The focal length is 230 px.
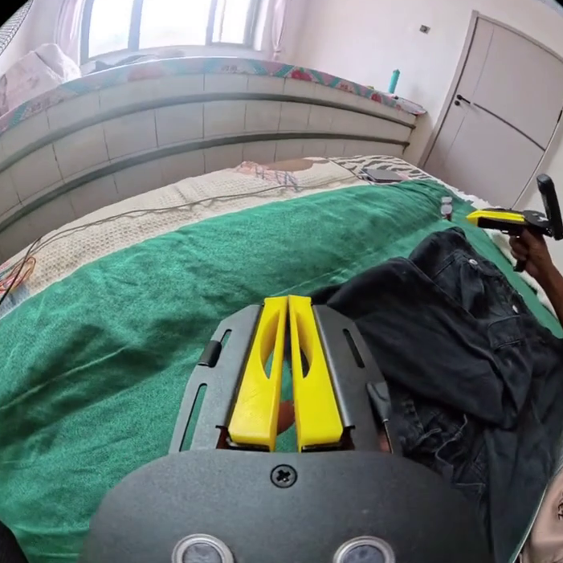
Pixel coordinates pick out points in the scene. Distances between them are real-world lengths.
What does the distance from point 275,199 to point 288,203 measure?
52 mm

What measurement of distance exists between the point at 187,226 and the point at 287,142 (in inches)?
47.01

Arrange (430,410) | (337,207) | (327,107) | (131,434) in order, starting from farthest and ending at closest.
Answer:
(327,107), (337,207), (430,410), (131,434)

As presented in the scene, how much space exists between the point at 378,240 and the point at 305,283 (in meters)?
0.200

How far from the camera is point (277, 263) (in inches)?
12.46

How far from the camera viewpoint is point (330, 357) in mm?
82

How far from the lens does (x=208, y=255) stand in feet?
0.997

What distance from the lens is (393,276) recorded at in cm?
29.8

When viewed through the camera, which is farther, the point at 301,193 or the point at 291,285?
the point at 301,193

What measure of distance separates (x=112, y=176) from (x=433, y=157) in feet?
8.629

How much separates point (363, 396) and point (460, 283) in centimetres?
40.8

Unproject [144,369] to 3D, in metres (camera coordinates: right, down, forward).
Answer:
(-0.151, 0.092, 0.208)

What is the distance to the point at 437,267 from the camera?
0.357 metres

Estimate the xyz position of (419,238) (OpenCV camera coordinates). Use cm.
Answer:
(30.8, -10.2, 44.7)

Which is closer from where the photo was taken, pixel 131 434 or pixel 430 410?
pixel 131 434

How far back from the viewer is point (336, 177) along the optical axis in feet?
1.962

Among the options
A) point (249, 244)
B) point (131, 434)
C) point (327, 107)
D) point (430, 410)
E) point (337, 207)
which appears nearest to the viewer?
point (131, 434)

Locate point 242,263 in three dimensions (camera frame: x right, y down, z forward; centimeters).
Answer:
(-5.3, -2.5, 30.5)

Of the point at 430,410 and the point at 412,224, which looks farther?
the point at 412,224

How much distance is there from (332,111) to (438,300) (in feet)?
4.916

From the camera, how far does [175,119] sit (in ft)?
2.649

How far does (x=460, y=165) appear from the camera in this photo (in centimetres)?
162.4

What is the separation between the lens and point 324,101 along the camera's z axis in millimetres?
1163
